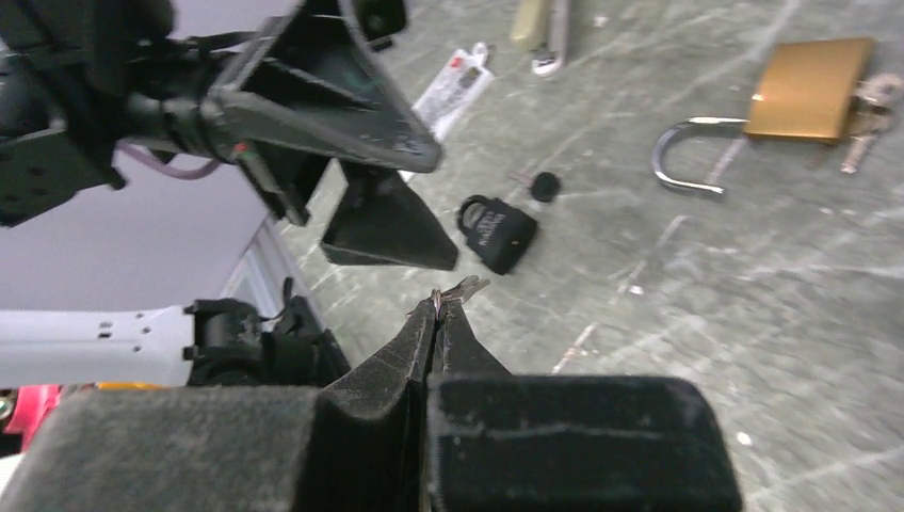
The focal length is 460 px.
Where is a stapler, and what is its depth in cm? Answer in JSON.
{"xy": [547, 34], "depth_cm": 42.3}
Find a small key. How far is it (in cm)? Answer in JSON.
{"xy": [880, 120], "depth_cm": 27.1}
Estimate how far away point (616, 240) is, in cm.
35.7
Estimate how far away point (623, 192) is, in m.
0.365
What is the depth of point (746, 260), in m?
0.297
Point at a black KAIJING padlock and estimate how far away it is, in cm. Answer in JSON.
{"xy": [497, 226], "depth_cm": 40.0}
